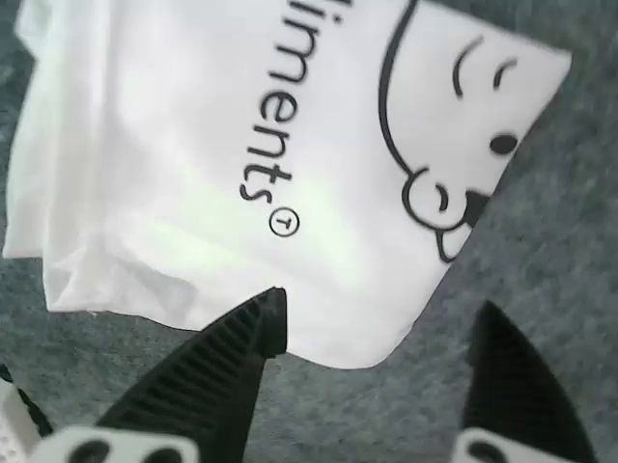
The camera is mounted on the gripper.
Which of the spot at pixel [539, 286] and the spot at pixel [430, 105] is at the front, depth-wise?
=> The spot at pixel [430, 105]
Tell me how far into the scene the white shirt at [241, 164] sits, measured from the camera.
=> 17.9 cm
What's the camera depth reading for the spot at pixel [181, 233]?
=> 19.2 cm
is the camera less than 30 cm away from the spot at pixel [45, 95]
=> Yes
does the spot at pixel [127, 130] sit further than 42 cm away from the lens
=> No
